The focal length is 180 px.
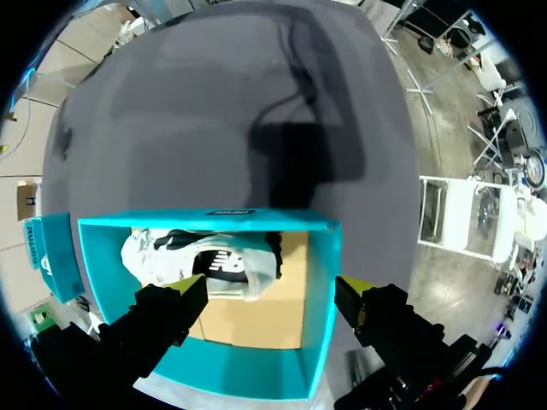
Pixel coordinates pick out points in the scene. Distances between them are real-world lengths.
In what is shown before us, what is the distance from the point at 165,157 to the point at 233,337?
383mm

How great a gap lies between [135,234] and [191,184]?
0.442ft

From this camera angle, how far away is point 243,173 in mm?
283

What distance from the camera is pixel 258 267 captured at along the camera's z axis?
0.596 ft

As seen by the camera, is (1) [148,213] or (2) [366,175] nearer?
(1) [148,213]

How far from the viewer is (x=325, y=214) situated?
28.2 centimetres

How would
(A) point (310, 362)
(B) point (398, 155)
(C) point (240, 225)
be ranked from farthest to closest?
(B) point (398, 155), (A) point (310, 362), (C) point (240, 225)

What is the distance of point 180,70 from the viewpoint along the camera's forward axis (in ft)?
0.896

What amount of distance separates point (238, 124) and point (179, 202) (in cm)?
16.9

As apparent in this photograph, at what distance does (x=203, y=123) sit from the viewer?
0.280 m

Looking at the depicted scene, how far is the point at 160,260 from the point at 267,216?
0.160 metres

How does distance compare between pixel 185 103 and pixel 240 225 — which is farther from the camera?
pixel 185 103

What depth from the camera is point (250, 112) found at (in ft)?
0.905

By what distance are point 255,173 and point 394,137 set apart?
0.889ft

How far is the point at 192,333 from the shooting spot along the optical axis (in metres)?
0.305

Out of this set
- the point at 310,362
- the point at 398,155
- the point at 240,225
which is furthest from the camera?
the point at 398,155

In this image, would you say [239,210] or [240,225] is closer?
[240,225]

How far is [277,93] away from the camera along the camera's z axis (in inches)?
10.69

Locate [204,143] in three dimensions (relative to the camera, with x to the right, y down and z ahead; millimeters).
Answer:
(-116, -114, 283)

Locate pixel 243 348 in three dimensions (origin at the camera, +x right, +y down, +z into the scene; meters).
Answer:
(-0.061, 0.294, 0.296)

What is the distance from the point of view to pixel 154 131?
285mm

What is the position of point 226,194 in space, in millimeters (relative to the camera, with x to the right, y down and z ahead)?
(-75, -24, 286)

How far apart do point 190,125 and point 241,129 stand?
101 mm
